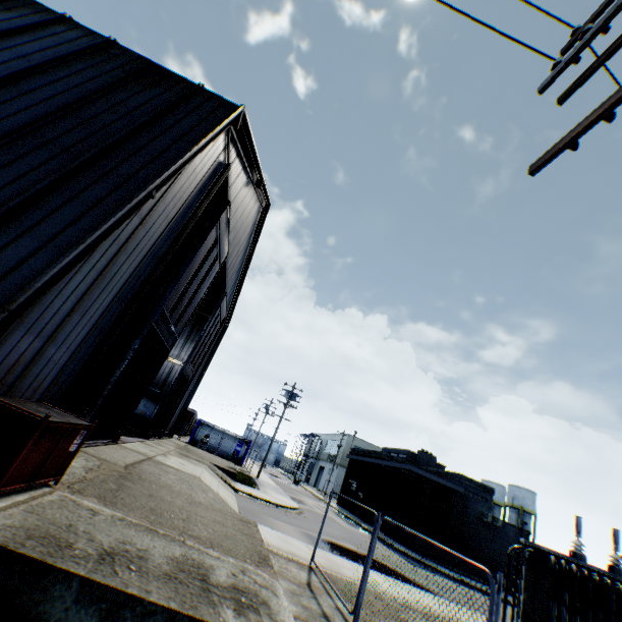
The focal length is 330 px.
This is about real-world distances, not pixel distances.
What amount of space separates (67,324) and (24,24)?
860 cm

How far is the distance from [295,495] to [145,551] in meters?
32.1

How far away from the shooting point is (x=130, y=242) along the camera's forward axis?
825 cm

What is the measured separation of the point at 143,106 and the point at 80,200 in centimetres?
399

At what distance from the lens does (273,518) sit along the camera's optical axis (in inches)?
641

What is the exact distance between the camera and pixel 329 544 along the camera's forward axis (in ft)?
52.1

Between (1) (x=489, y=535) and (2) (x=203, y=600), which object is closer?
(2) (x=203, y=600)

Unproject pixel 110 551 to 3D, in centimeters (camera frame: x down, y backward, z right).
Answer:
(338, -464, -284)

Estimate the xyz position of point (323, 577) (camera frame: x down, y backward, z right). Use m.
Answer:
(7.66, -9.50, 0.35)

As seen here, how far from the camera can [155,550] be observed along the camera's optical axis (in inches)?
208

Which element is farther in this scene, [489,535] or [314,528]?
[489,535]

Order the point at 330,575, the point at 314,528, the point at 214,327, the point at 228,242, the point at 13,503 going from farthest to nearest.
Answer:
the point at 214,327 → the point at 314,528 → the point at 228,242 → the point at 330,575 → the point at 13,503

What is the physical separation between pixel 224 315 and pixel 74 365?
1883cm

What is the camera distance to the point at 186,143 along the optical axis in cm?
857

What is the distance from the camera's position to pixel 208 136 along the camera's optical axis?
29.0 ft

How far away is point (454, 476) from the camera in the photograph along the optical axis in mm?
30582

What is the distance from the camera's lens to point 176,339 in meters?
16.0

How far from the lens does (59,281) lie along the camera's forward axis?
6.19 meters

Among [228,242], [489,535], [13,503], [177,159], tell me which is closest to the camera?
[13,503]

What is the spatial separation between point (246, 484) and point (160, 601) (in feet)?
73.7

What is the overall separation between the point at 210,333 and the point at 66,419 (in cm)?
1892

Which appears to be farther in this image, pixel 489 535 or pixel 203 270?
pixel 489 535

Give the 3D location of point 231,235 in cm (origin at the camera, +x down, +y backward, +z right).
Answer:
(-422, -1798, -441)
